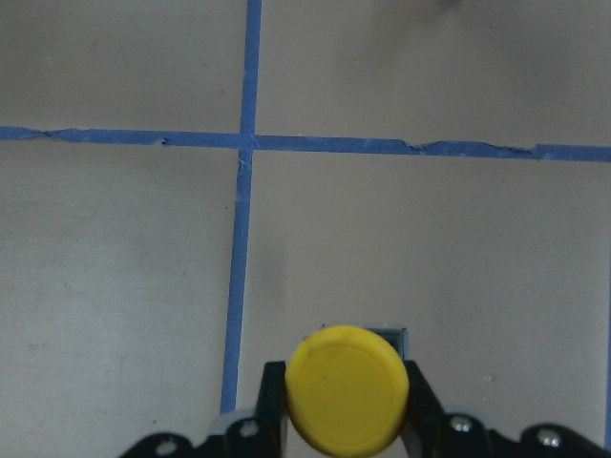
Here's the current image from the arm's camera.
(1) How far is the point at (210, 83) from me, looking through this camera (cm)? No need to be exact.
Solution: 30 cm.
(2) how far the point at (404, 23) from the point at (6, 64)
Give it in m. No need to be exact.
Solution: 0.28 m.
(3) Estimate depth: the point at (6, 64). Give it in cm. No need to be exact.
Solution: 32 cm.
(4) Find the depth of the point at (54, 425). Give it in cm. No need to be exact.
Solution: 31 cm.
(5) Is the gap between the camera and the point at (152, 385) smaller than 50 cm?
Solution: Yes.
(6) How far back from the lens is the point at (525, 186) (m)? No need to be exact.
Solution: 0.28 m.
